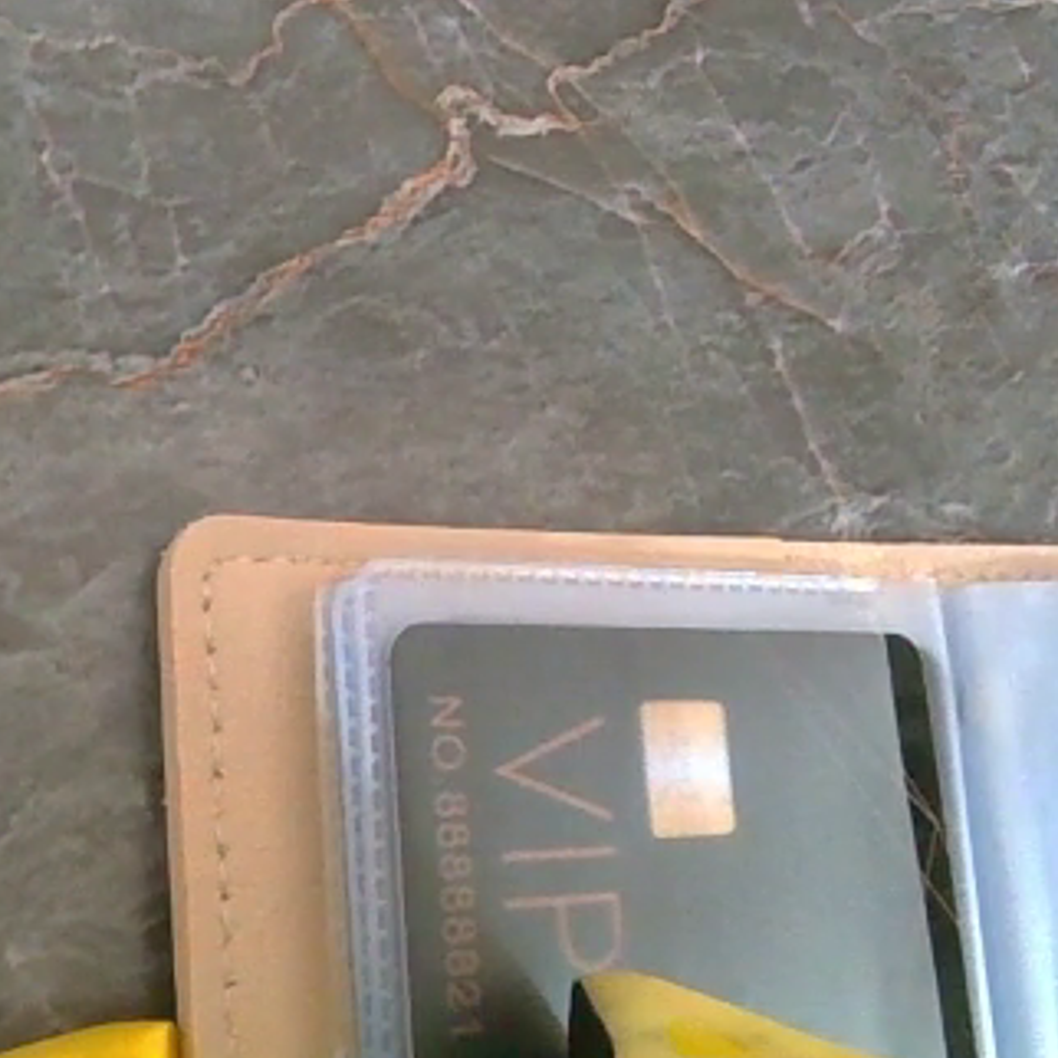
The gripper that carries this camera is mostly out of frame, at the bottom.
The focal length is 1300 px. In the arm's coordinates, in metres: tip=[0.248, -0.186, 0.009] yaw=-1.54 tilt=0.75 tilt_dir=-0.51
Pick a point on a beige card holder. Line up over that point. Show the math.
Beige card holder: at (218, 931)
Spot straight below the gripper: (388, 1049)
Error right in the image ≈ -0.012 m
Error up in the image ≈ 0.009 m
Image right, in the arm's axes = (cos(yaw), sin(yaw)) = (cos(-1.54), sin(-1.54)) = (0.031, -1.000)
Image up, in the arm's axes = (-sin(yaw), cos(yaw)) = (1.000, 0.031)
Move = error right × image right + error up × image up = -0.012 × (0.031, -1.000) + 0.009 × (1.000, 0.031) = (0.009, 0.012) m
Goal = tip + move = (0.248, -0.186) + (0.009, 0.012) = (0.257, -0.174) m
Distance to move = √(0.009² + 0.012²) = 0.015 m
Lined up already (within 0.02 m)? 0.015 < 0.02, so yes
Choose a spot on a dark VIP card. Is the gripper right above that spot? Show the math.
Dark VIP card: at (717, 869)
Spot straight below the gripper: (388, 1049)
Error right in the image ≈ 0.027 m
Error up in the image ≈ 0.012 m
Image right, in the arm's axes = (cos(yaw), sin(yaw)) = (cos(-1.54), sin(-1.54)) = (0.031, -1.000)
Image up, in the arm's axes = (-sin(yaw), cos(yaw)) = (1.000, 0.031)
Move = error right × image right + error up × image up = 0.027 × (0.031, -1.000) + 0.012 × (1.000, 0.031) = (0.013, -0.027) m
Goal = tip + move = (0.248, -0.186) + (0.013, -0.027) = (0.261, -0.213) m
Distance to move = √(0.013² + (-0.027)²) = 0.030 m
Lined up (within 0.02 m)? 0.030 ≥ 0.02, so no
